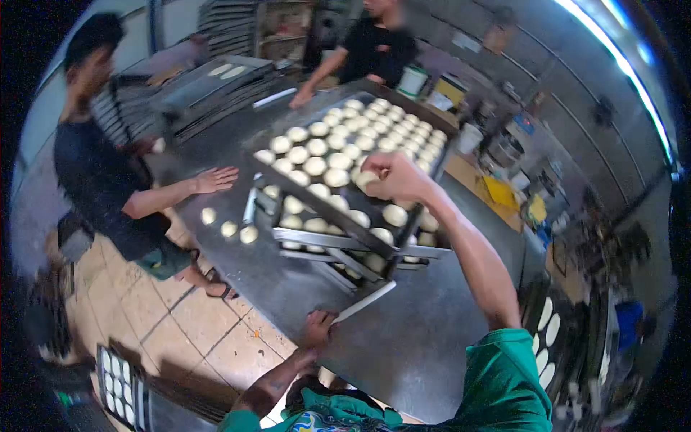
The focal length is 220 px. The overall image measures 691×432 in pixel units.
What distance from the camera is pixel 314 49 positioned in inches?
80.87

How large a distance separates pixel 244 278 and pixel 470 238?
0.56m

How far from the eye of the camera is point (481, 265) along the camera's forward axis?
0.28 meters

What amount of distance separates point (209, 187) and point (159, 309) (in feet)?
3.60

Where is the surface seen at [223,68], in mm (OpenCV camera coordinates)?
(-729, -902, 888)

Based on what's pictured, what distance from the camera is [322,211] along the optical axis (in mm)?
442

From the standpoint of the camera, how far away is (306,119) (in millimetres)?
590

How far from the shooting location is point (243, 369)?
1.02 metres

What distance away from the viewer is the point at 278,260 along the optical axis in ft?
1.99

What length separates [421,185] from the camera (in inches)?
12.67

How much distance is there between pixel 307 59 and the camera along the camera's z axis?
80.71 inches

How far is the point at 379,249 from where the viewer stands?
0.42 m

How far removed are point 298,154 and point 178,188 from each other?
497 millimetres

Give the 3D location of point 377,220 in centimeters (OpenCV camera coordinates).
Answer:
(5.9, -0.9, 46.2)

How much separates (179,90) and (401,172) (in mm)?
1171

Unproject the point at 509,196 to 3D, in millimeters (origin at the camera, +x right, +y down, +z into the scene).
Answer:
(2110, -372, 2350)
